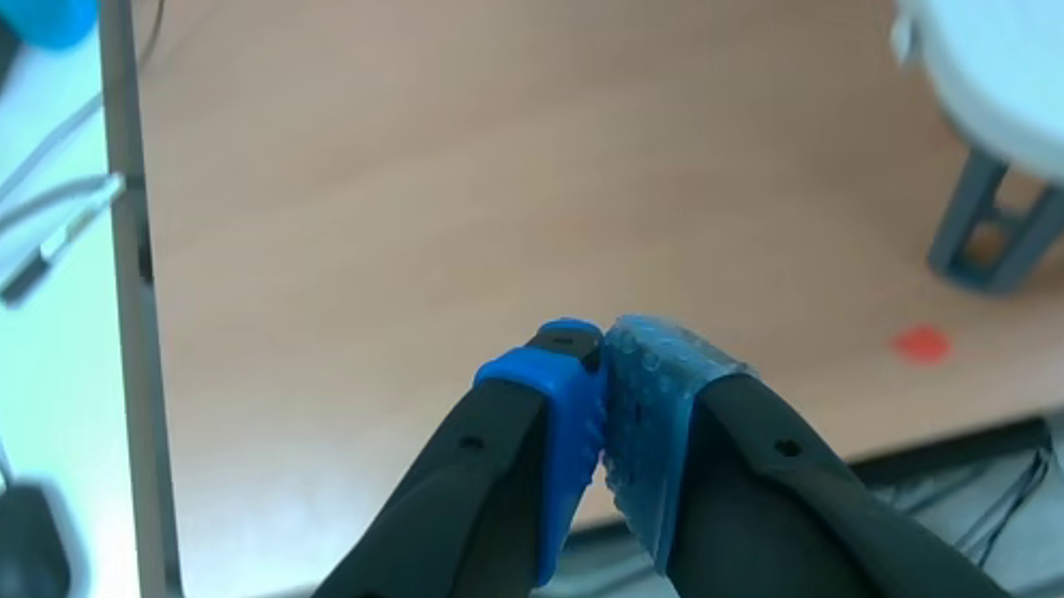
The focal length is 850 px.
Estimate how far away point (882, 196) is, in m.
0.47
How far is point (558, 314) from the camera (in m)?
0.52
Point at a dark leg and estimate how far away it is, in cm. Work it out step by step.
Pixel: (1028, 230)
Edges: (949, 208), (1046, 249)
Span in pixels = sqrt((1046 - 949)^2 + (249 - 208)^2) = 105 px
True span ≈ 4.3 cm
Distance from the camera = focal length * true span / span in pixels = 850 * 4.3 / 105 = 34.8 cm
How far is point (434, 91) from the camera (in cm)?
58.1
